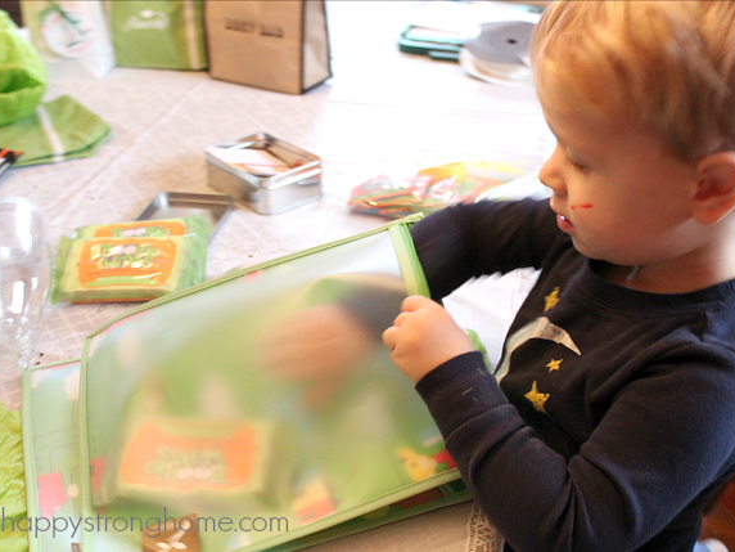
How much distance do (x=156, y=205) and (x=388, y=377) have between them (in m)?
0.54

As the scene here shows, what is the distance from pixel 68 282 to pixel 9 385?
0.49 ft

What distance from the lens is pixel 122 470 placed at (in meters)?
0.46

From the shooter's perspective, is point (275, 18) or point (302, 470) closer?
point (302, 470)

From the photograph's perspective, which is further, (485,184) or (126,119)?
(126,119)

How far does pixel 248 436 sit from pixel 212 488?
0.04m

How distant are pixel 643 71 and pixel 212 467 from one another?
0.39 m

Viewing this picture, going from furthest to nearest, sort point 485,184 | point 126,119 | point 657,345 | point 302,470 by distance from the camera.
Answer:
1. point 126,119
2. point 485,184
3. point 302,470
4. point 657,345

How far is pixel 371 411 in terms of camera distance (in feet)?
1.54

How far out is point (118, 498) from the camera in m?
0.45

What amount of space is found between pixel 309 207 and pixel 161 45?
61 centimetres

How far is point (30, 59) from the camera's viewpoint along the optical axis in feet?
3.19

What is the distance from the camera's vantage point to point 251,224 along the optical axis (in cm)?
85

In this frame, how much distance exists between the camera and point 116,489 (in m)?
0.45

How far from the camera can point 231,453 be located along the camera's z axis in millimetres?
459

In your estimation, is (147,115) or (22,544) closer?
(22,544)

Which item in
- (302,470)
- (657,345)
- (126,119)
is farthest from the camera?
(126,119)

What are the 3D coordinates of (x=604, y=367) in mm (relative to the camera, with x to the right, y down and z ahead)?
(157, 61, 406)

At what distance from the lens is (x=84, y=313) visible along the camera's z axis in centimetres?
68

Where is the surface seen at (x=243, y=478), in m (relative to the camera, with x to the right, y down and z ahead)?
(-0.09, 0.15, 0.45)

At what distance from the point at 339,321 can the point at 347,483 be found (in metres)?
0.12

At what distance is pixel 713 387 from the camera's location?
35 cm

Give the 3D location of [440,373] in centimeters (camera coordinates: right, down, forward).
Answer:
(5, 7, 41)
